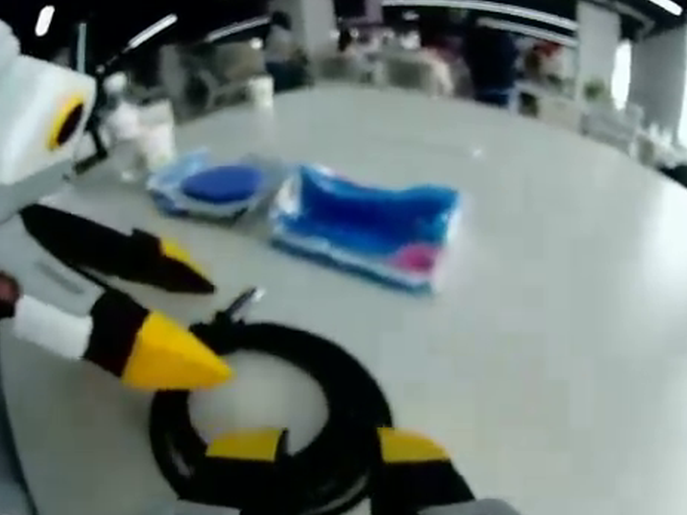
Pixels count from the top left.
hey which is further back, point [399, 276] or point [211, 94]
point [211, 94]
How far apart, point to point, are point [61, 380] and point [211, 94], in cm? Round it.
398 cm
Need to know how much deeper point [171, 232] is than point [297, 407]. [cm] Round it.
13 cm
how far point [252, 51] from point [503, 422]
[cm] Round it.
462 cm
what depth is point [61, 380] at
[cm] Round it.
13 cm
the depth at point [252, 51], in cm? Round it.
348 cm
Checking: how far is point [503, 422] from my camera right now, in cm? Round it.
12 cm
